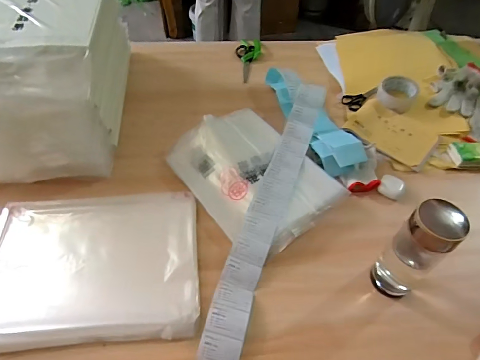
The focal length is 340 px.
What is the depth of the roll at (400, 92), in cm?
83.0
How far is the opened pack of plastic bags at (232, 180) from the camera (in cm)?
68.2
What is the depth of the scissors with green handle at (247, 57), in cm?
95.5
